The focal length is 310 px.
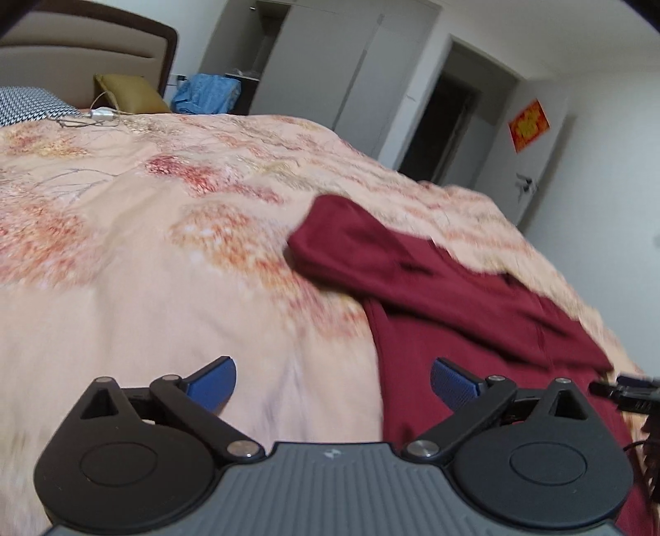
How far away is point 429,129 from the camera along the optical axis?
3.78 meters

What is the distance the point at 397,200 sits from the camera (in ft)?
2.62

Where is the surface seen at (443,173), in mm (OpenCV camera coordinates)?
(1547, -1580, 3941)

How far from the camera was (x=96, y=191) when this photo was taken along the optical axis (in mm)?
249

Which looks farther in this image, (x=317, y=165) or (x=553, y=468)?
(x=317, y=165)

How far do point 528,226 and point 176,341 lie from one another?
291.7 cm

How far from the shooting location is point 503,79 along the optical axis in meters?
2.42

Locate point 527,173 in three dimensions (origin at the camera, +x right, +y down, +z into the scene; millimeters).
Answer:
(1555, -902, 1987)

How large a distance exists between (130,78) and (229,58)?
66.87 inches

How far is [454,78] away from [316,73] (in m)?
2.11

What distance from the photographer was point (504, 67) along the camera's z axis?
2.09 meters

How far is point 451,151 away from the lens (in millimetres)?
3828

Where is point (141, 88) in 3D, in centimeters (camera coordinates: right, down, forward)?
(-98.8, -101.3, 109.7)

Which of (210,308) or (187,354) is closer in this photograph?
(187,354)

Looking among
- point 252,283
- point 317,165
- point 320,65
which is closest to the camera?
point 252,283

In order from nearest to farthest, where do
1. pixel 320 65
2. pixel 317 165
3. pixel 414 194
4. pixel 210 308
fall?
pixel 210 308, pixel 317 165, pixel 414 194, pixel 320 65

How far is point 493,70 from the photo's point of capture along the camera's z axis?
2318mm

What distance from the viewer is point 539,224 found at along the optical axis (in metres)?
2.20

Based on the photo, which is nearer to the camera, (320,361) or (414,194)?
(320,361)

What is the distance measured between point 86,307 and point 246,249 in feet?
0.49

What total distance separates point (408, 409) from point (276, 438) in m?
0.08

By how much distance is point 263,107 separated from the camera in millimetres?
2480

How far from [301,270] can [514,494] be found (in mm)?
248
